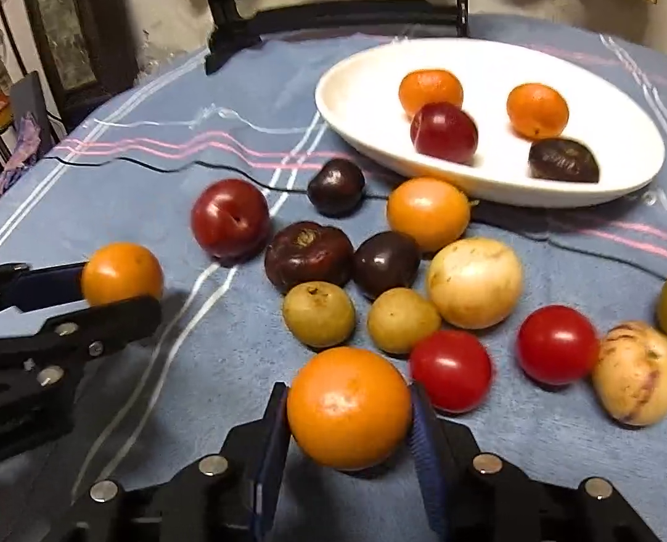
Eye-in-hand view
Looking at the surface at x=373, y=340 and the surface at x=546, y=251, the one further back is the surface at x=546, y=251.
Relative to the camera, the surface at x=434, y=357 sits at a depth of 11.8 cm.
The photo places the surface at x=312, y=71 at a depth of 35.6 cm.
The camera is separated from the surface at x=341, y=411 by 10.0 cm.
